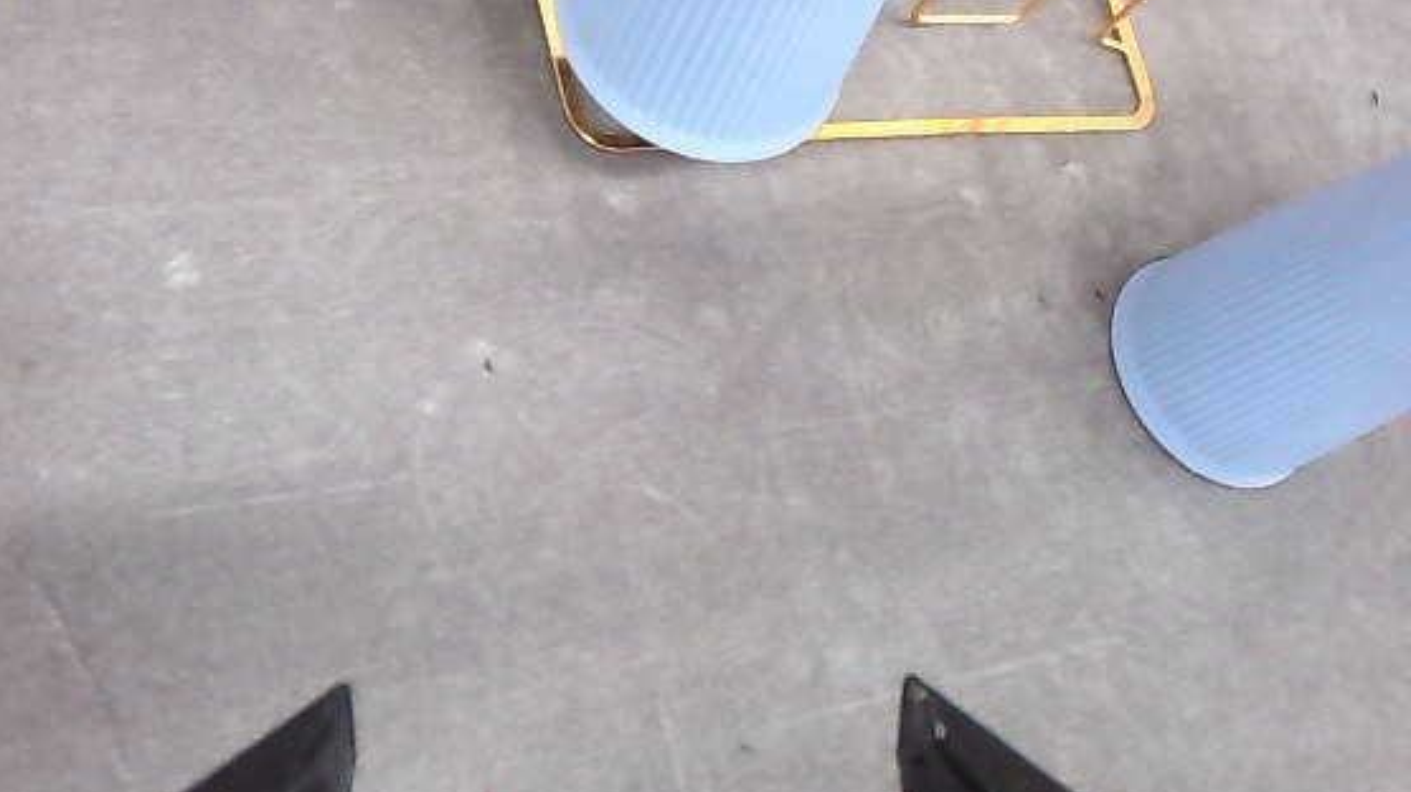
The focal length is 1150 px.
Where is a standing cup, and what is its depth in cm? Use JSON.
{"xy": [1280, 336], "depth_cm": 33.9}
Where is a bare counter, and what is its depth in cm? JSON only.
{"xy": [166, 346], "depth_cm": 28.6}
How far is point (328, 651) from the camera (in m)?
0.275
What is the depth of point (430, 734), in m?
0.276
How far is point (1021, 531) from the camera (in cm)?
35.3
